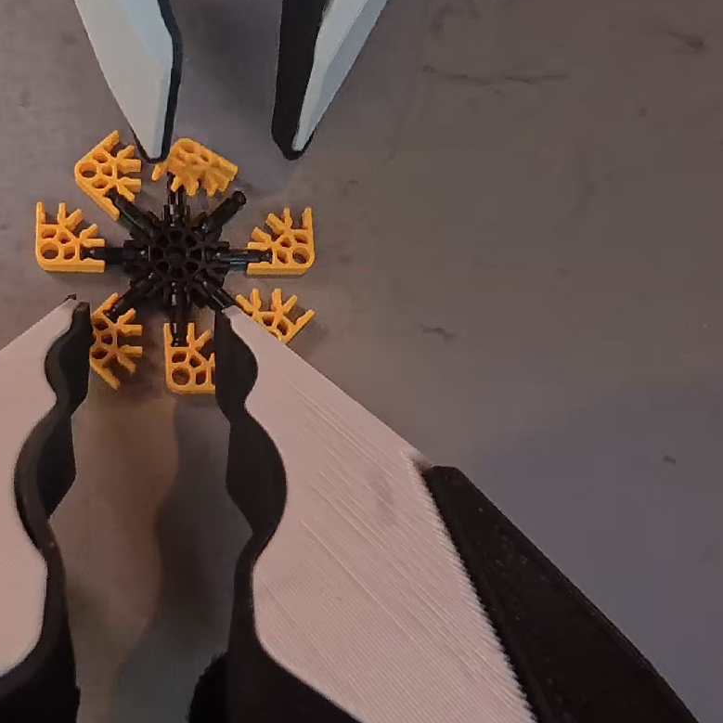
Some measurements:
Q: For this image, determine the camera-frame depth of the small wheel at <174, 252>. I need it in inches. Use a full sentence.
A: The small wheel at <174, 252> has a depth from the camera of 6 in.
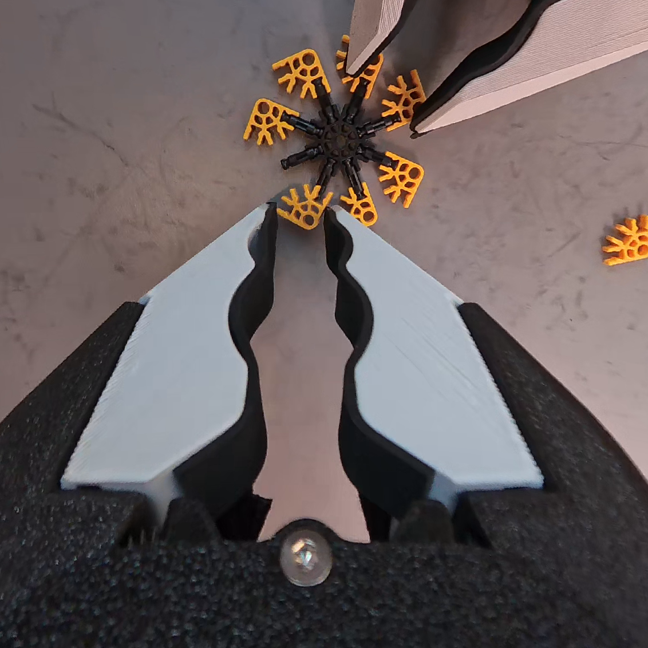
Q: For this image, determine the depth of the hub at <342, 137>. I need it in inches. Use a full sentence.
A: The hub at <342, 137> has a depth from the camera of 6 in.
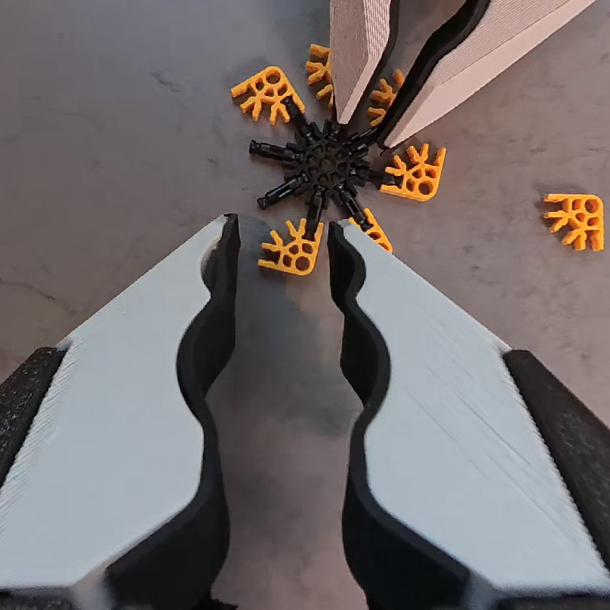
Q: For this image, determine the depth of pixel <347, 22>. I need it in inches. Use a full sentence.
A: Pixel <347, 22> has a depth from the camera of 5 in.
